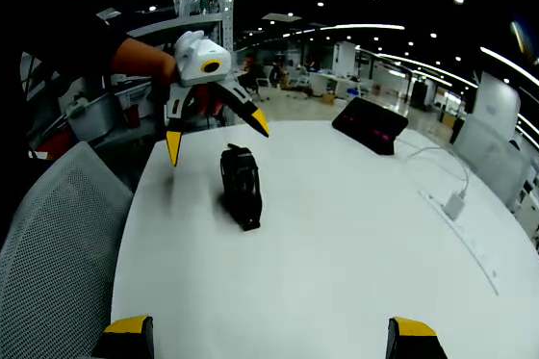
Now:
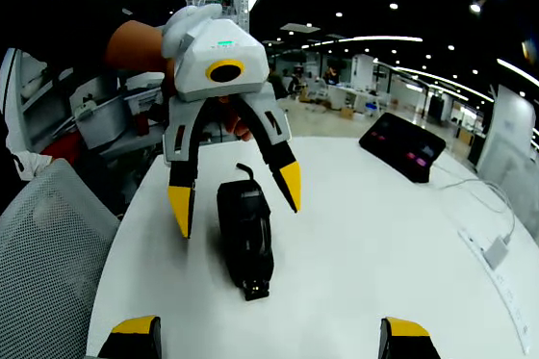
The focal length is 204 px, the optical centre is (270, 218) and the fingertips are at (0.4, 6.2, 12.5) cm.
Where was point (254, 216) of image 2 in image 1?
[247, 167]
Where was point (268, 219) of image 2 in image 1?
[257, 172]
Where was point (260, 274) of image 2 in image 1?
[254, 209]
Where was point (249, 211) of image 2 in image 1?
[244, 164]
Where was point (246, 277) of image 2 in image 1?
[243, 214]
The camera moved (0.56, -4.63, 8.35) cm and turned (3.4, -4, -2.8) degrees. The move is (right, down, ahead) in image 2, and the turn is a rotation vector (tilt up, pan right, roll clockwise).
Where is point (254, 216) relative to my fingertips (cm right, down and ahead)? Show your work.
Same point in image 1: (247, 167)
Lens distortion: small
Corrected for the turn = (247, 167) rotated by (-3.4, 4, 2.8) degrees = (264, 179)
Disparity in y = 179 - 216 = -37 px
Pixels from centre = 179 - 218 = -39 px
Depth = (focal length * move down - pixels from centre * move ahead) / disparity = (204 * (-4.63) - (-39) * 8.35) / (-37) = (-944.52 - (-325.65)) / (-37) = -618.87 / (-37) = 16.7 cm
Right of the camera = (x - centre x) * depth / focal length = (254 - 270) * 16.7 / 204 = -1.3 cm
Down from the camera = (y - centre y) * depth / focal length = (216 - 218) * 16.7 / 204 = -0.2 cm
From the fingertips = (right, down, depth) - fingertips = (-1.3, -0.2, 16.7) - (0.4, 6.2, 12.5) = (-1.7, -6.4, 4.2) cm
Is that point where the fingertips would close? no
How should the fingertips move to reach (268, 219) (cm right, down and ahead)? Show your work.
Same point in image 1: (257, 172)
Lens distortion: small
Corrected for the turn = (257, 172) rotated by (-3.4, 4, 2.8) degrees = (273, 184)
Disparity in y = 184 - 219 = -35 px
Pixels from centre = 184 - 218 = -34 px
Depth = (focal length * move down - pixels from centre * move ahead) / disparity = (204 * (-4.63) - (-34) * 8.35) / (-35) = (-944.52 - (-283.9)) / (-35) = -660.62 / (-35) = 18.9 cm
Right of the camera = (x - centre x) * depth / focal length = (268 - 270) * 18.9 / 204 = -0.2 cm
Down from the camera = (y - centre y) * depth / focal length = (219 - 218) * 18.9 / 204 = 0.1 cm
From the fingertips = (right, down, depth) - fingertips = (-0.2, 0.1, 18.9) - (0.4, 6.2, 12.5) = (-0.6, -6.1, 6.4) cm
Is that point where the fingertips would close? no
